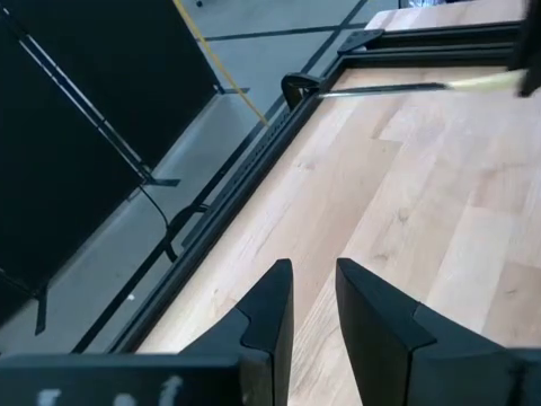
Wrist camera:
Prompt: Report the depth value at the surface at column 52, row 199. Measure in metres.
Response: The surface at column 52, row 199 sits about 1.933 metres away.

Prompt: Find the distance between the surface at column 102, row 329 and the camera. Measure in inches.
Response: Maybe 65.9 inches.

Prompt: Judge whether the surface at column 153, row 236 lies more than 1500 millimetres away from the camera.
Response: Yes.

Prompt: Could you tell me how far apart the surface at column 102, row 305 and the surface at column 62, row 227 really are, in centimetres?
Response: I'd say 53.9 centimetres.

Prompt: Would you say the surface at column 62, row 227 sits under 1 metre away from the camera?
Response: No.

